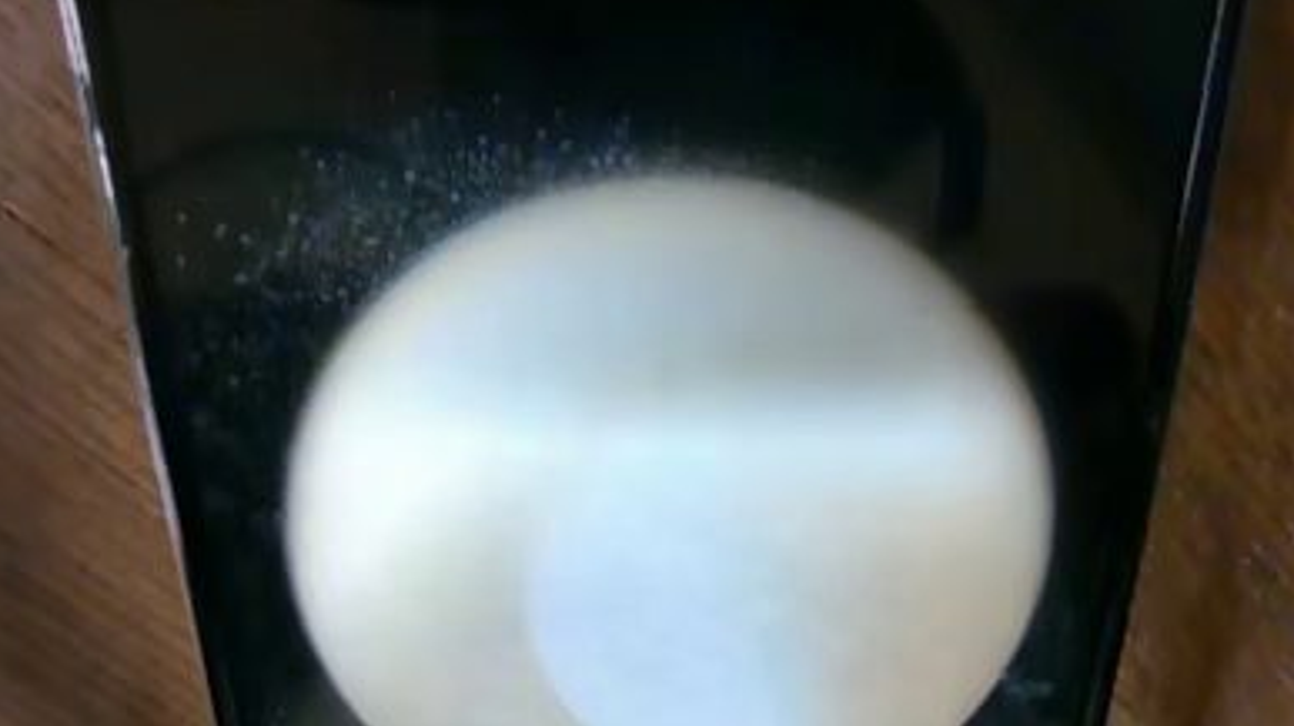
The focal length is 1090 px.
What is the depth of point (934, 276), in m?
0.081
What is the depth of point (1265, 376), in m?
0.093
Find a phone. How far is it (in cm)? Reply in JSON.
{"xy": [386, 55], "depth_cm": 7.3}
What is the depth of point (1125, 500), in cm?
9.2
